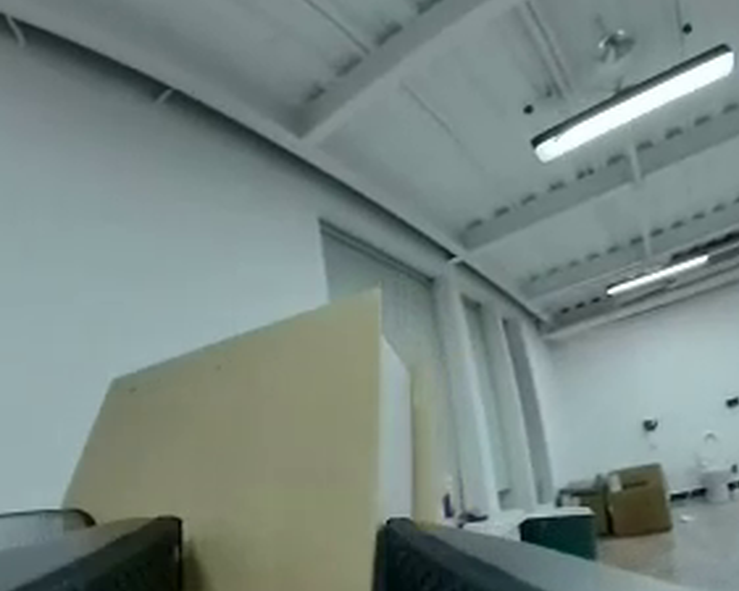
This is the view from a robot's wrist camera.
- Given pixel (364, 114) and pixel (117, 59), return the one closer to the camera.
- pixel (117, 59)
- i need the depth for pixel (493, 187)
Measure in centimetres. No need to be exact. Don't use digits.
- two hundred ninety-four centimetres
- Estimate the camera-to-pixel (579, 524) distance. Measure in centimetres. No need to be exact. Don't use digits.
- two hundred twenty-five centimetres
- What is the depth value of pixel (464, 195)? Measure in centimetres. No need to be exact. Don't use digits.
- three hundred centimetres
